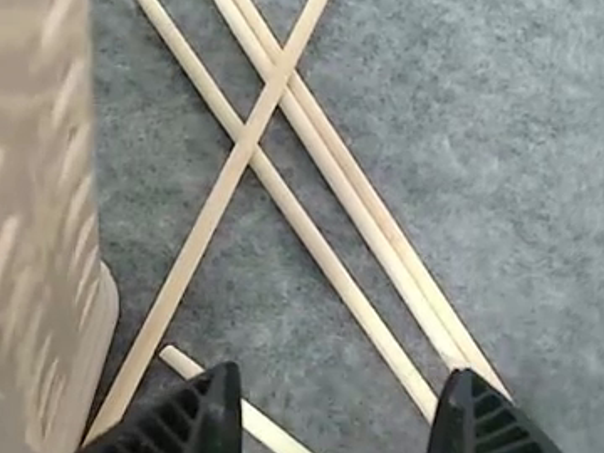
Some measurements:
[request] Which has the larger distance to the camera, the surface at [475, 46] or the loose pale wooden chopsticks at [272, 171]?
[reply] the surface at [475, 46]
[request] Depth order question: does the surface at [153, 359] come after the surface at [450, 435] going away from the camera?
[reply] yes
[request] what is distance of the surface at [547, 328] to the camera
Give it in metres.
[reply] 0.233 meters
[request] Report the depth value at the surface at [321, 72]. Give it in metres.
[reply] 0.266 meters
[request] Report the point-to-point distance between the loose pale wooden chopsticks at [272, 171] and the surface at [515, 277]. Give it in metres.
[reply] 0.084 meters
